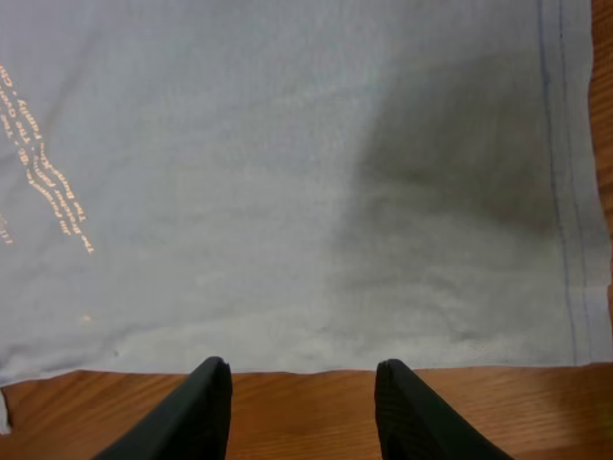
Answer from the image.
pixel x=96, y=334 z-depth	0.286 meters.
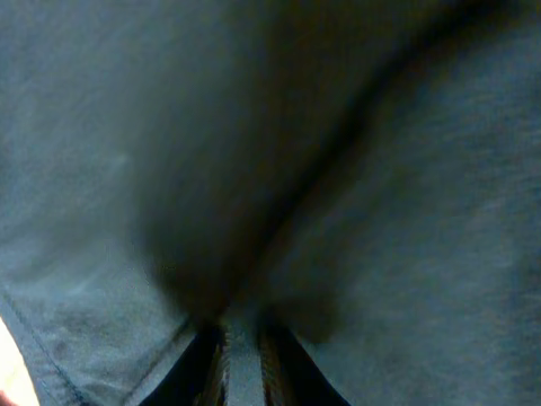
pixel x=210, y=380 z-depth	0.063 meters.
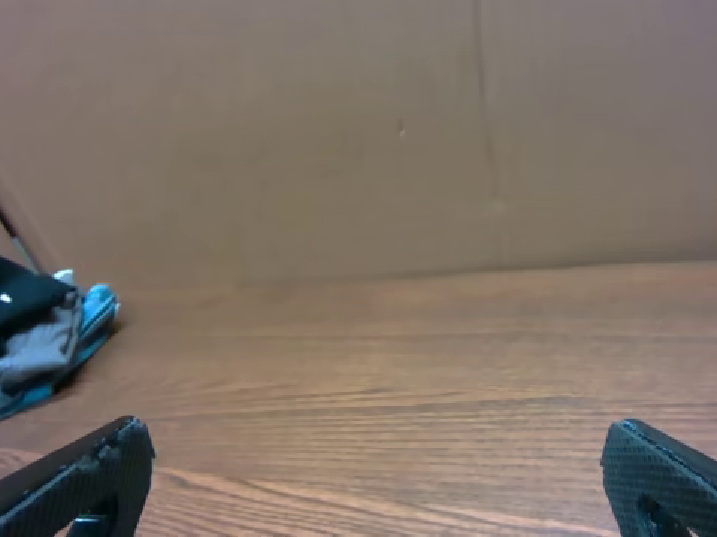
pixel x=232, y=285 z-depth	0.795 meters.
